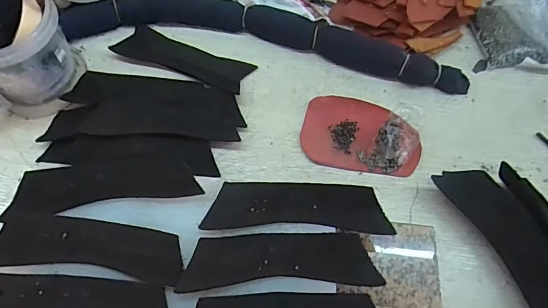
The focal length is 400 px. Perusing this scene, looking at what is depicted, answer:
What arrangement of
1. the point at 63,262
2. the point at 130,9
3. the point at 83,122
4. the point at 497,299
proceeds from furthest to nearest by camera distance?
the point at 130,9, the point at 83,122, the point at 497,299, the point at 63,262

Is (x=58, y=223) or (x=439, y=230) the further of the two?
(x=439, y=230)

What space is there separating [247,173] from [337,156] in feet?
0.480

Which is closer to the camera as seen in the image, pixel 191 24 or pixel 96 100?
pixel 96 100

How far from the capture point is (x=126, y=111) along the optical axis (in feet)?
2.083

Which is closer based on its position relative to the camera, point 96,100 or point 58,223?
point 58,223

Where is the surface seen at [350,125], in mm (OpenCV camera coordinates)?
(128, -47, 668)

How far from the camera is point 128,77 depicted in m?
0.666

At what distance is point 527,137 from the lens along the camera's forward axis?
677 millimetres

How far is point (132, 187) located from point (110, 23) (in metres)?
0.368

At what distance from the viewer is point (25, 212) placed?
19.63 inches

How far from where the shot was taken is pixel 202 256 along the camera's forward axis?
0.489m

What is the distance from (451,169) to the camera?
643mm

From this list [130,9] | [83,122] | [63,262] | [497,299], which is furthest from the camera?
[130,9]

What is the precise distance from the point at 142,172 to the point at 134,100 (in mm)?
157

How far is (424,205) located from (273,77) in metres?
0.330

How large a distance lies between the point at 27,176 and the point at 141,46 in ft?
0.976

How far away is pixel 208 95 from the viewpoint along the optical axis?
0.665 meters

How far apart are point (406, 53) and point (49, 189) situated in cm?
59.3

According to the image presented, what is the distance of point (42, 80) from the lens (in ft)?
2.033

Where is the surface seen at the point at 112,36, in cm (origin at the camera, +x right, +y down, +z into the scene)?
(-29.6, -21.6, 73.4)

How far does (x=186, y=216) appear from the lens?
509mm

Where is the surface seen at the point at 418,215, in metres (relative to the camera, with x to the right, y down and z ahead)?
(0.220, 0.093, 0.610)
